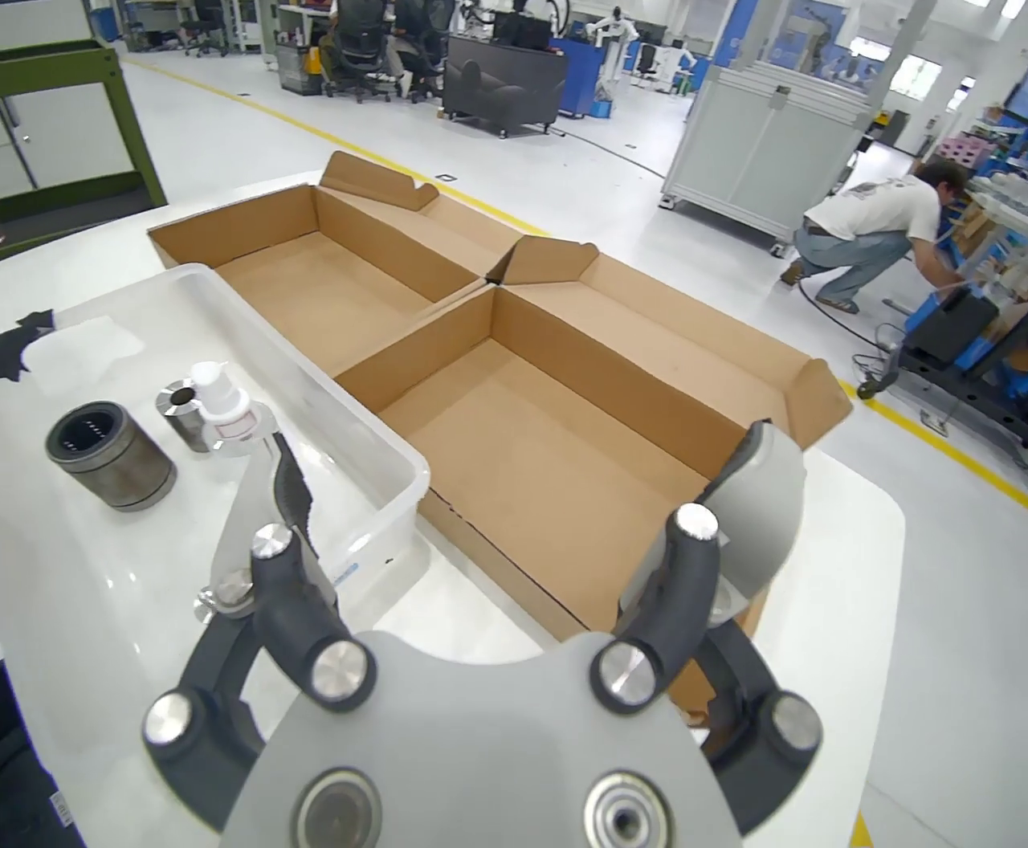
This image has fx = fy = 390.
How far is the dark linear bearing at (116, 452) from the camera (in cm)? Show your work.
True size ≈ 4.9 cm
Endpoints: (84, 486), (141, 428)
Size in the image = √((141 − 84)² + (486 − 428)²) = 81 px
Distance from the camera = focal length × true size / size in the image = 390 × 4.9 / 81 = 23.6 cm
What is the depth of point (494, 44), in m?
2.79
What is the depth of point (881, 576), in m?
0.32
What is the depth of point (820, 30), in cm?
167.6
